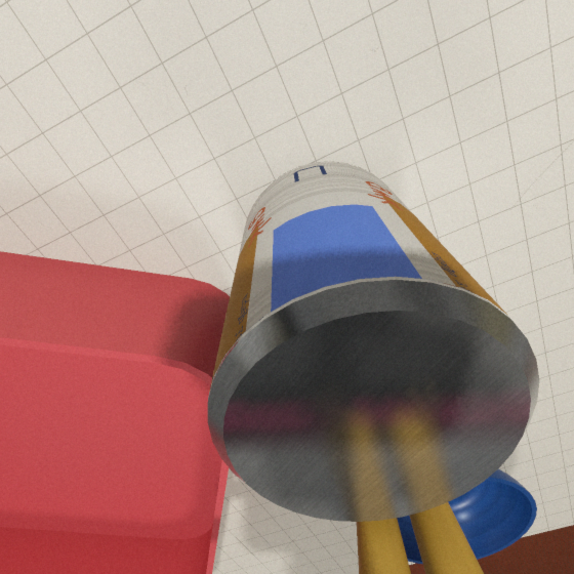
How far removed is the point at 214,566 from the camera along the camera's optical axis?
0.326 metres

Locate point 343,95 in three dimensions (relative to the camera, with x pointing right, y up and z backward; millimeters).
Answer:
(22, 75, -149)

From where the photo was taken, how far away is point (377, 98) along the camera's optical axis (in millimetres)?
150

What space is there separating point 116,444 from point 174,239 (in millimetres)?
149

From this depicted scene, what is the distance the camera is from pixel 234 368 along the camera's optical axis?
7.6 cm

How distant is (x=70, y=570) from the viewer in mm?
269

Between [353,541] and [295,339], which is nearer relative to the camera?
[295,339]

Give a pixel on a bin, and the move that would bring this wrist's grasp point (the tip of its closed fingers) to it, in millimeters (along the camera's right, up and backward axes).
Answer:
(107,423), offset (-143, -37, -85)

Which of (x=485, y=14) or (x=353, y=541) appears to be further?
(x=353, y=541)

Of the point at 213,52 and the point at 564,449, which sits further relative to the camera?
the point at 564,449

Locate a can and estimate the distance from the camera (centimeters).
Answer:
(361, 357), 7.2 centimeters

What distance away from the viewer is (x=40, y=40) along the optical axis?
13.8 cm

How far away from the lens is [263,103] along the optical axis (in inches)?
5.89

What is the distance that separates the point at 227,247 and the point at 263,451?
0.112 metres

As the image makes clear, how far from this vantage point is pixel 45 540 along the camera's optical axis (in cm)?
28.2

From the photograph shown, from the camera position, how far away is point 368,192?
0.120m

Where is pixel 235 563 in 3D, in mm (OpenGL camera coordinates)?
(-44, -234, -324)

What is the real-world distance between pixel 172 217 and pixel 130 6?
0.077 metres

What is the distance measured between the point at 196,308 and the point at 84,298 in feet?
0.149
